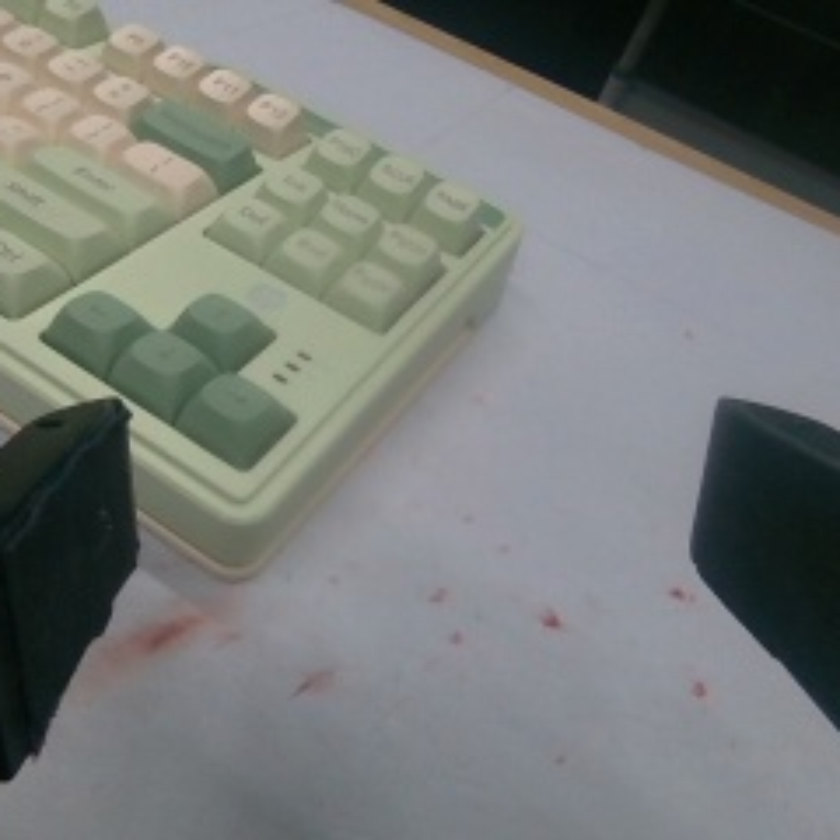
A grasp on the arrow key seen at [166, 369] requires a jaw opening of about 0.017 m.
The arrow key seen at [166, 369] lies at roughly 0.161 m from the camera.
